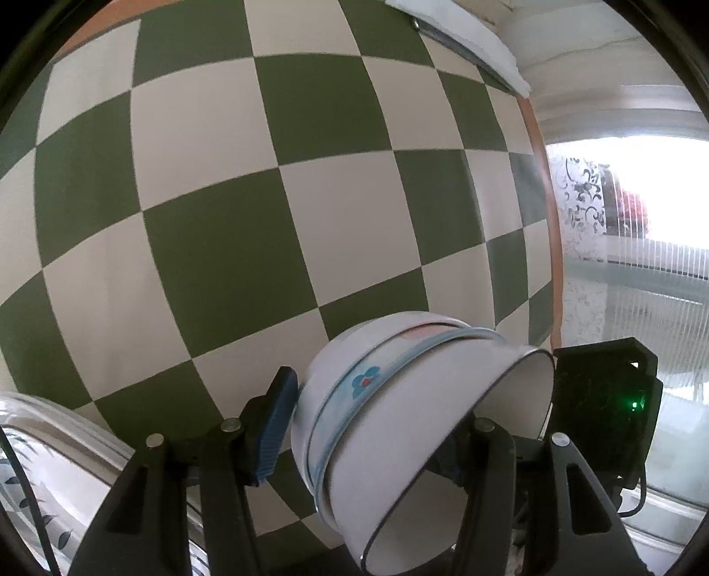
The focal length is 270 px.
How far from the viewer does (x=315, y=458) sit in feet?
0.270

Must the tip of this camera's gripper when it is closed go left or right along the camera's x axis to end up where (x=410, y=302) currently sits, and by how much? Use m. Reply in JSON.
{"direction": "right", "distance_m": 0.033}

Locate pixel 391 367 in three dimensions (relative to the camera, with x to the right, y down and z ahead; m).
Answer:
(0.010, 0.020, 0.081)

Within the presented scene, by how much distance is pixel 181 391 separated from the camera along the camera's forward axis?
0.114 meters

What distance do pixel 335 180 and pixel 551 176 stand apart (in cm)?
30.8

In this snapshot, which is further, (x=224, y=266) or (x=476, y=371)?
(x=224, y=266)

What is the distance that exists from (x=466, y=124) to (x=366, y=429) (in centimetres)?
22.8

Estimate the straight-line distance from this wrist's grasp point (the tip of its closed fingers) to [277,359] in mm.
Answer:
44

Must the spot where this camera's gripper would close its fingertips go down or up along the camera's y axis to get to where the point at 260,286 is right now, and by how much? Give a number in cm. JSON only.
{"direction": "up", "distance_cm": 4.2}

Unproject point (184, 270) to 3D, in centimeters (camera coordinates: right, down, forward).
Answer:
(-8.2, -1.5, 10.9)

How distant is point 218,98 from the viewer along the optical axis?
9.7 centimetres

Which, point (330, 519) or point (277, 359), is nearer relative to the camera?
point (330, 519)

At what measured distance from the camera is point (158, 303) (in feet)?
0.341

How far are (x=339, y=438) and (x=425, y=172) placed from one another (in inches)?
6.44

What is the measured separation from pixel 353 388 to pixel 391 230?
0.342 ft

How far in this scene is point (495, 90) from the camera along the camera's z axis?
0.193 meters

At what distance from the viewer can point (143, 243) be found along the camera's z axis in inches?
3.78

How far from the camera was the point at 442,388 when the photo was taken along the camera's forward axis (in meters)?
0.068

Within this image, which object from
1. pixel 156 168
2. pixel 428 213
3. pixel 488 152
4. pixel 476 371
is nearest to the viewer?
pixel 476 371

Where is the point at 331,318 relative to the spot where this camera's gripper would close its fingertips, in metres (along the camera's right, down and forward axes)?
(-0.015, -0.026, 0.018)

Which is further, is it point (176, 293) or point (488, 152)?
point (488, 152)

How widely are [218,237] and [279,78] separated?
0.318ft

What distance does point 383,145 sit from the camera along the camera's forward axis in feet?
0.481

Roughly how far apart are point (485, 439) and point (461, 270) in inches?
5.75

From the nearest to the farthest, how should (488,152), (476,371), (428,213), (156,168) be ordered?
(476,371) → (156,168) → (428,213) → (488,152)

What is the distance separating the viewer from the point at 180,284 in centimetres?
10.8

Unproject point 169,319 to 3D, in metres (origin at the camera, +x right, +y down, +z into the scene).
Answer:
(-0.091, 0.008, 0.108)
